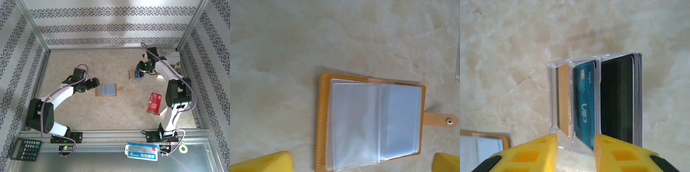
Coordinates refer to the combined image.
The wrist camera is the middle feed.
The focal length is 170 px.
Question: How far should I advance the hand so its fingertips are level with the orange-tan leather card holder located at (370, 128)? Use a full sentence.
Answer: The remaining forward travel before the fingers are even with the orange-tan leather card holder located at (370, 128) is 8.8cm.

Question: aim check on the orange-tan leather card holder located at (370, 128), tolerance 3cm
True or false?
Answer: False.

